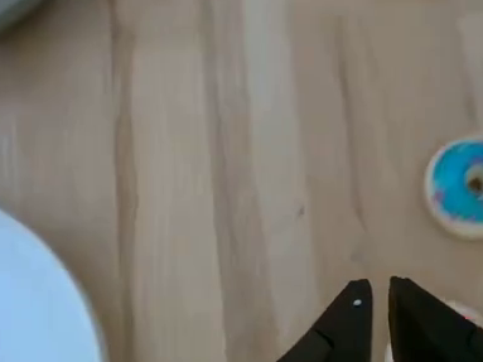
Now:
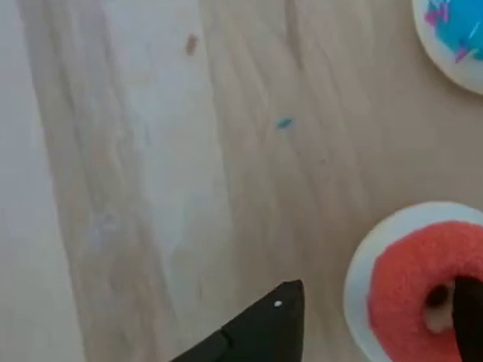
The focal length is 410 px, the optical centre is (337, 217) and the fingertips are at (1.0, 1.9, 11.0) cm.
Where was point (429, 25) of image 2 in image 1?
[435, 202]
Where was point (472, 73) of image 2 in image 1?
[461, 228]
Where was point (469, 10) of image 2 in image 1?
[455, 194]
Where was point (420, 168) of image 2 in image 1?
[434, 282]
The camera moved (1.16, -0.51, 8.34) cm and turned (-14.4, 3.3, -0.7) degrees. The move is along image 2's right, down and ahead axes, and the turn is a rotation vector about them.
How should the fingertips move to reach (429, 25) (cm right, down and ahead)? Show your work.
Same point in image 1: (435, 202)
Lens distortion: small
Without the rotation = (435, 202) rotated by (14.4, -3.3, 0.7) degrees = (415, 98)
Disparity in y = 98 - 25 = 73 px
Pixels from centre = 98 - 217 = -119 px
Depth = (focal length * move down - pixels from centre * move ahead) / disparity = (410 * (-0.51) - (-119) * 8.34) / 73 = (-209.1 - (-992.46)) / 73 = 783.36 / 73 = 10.7 cm
Right of the camera = (x - centre x) * depth / focal length = (429 - 337) * 10.7 / 410 = 2.4 cm
Down from the camera = (y - centre y) * depth / focal length = (25 - 217) * 10.7 / 410 = -5.0 cm
Offset = (right, down, depth) - fingertips = (2.4, -5.0, 10.7) - (1.0, 1.9, 11.0) = (1.4, -6.9, -0.3) cm
Is that point where the fingertips would close? no
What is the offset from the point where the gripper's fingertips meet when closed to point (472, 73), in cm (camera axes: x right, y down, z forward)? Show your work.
Same point in image 1: (461, 228)
Lens distortion: small
Without the rotation = (461, 228) rotated by (14.4, -3.3, 0.7) degrees = (439, 125)
Disparity in y = 125 - 73 = 52 px
Pixels from centre = 125 - 217 = -92 px
Depth = (focal length * move down - pixels from centre * move ahead) / disparity = (410 * (-0.51) - (-92) * 8.34) / 52 = (-209.1 - (-767.28)) / 52 = 558.18 / 52 = 10.7 cm
Right of the camera = (x - centre x) * depth / focal length = (472 - 337) * 10.7 / 410 = 3.5 cm
Down from the camera = (y - centre y) * depth / focal length = (73 - 217) * 10.7 / 410 = -3.8 cm
Offset = (right, down, depth) - fingertips = (3.5, -3.8, 10.7) - (1.0, 1.9, 11.0) = (2.5, -5.7, -0.3) cm
Is that point where the fingertips would close? no
